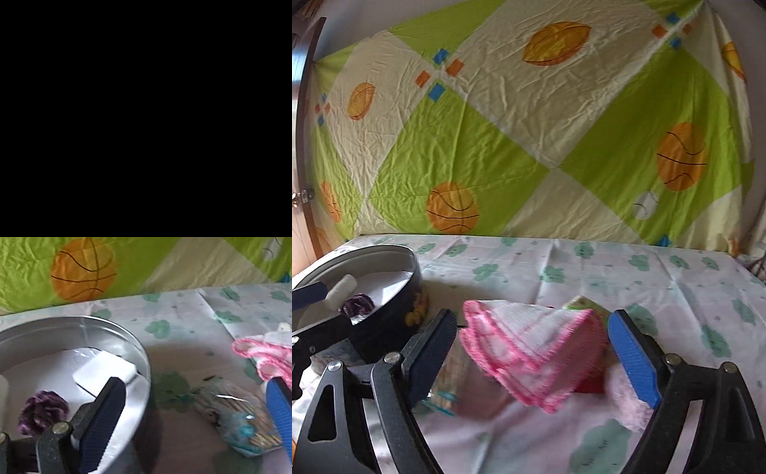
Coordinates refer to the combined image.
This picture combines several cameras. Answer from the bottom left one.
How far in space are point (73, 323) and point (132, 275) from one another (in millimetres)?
231

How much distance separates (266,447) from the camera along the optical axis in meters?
0.171

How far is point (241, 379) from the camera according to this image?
27.1cm

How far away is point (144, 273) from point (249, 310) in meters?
0.240

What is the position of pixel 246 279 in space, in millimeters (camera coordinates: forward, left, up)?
(531, -252, 191)

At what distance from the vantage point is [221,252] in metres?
0.490

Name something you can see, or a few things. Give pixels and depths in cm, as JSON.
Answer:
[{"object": "round metal tin", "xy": [48, 326], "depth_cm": 31.8}, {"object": "blue-patterned plastic packet", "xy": [240, 421], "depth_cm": 18.8}, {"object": "purple yarn flower", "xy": [42, 412], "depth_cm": 21.2}]

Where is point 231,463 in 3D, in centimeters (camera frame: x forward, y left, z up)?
(18.3, -7.0, -9.9)

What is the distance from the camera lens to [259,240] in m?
0.472

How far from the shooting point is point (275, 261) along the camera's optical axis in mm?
504

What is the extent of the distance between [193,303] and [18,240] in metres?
0.400

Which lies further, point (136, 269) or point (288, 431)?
point (136, 269)

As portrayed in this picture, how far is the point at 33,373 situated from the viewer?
308 mm

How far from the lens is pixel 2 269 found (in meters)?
0.422

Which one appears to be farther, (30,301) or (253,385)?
(30,301)

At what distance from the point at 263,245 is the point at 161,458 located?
0.534 metres

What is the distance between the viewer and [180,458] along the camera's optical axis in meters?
0.198
